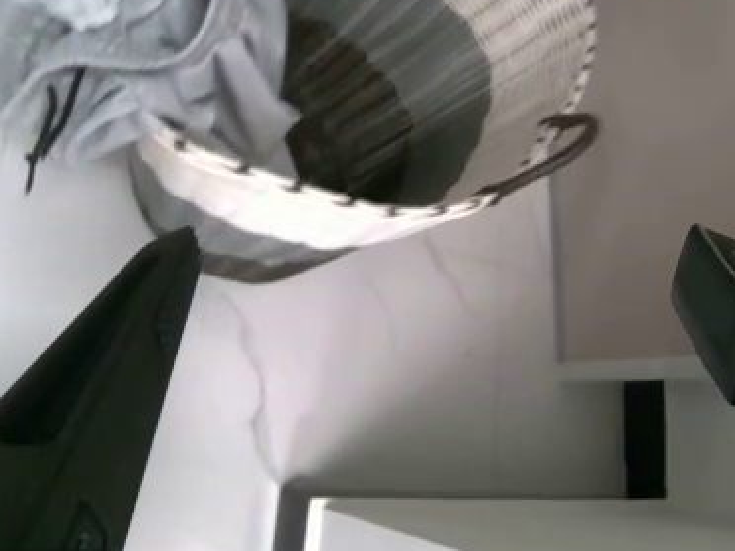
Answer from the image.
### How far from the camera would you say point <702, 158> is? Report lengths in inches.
42.8in

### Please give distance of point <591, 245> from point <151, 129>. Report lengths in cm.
98.1cm

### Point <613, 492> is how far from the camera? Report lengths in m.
1.305m

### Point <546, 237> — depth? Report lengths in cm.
130.7cm

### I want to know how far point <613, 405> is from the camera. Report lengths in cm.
134.6cm

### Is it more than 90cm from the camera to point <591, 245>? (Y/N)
Y

